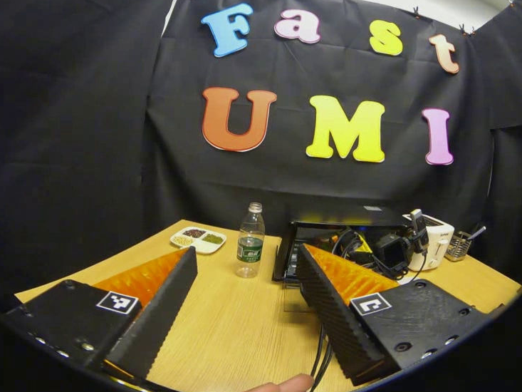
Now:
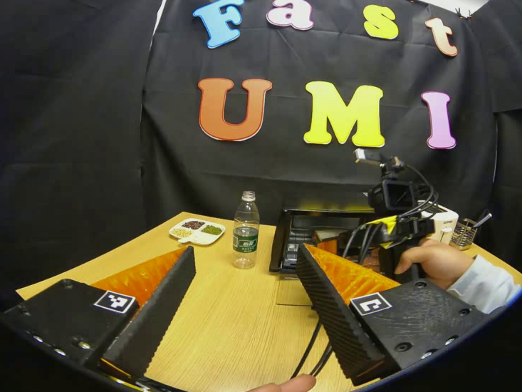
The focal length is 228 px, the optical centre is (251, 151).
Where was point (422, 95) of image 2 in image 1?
[423, 111]
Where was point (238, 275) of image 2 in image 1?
[241, 284]
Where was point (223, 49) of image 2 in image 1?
[230, 58]
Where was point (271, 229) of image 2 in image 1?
[276, 240]
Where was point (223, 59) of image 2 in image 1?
[229, 68]
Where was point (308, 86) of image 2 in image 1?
[312, 100]
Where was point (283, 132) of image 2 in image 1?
[286, 145]
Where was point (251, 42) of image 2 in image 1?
[258, 53]
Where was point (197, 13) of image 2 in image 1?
[205, 21]
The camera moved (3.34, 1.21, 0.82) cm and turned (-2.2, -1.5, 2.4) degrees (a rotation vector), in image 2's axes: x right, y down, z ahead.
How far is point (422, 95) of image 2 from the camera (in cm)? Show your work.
In image 1: (423, 111)
Lens distortion: too large to triangulate
Depth: about 73.8 cm
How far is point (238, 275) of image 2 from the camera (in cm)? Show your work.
In image 1: (241, 284)
Lens distortion: too large to triangulate
Depth: about 43.8 cm
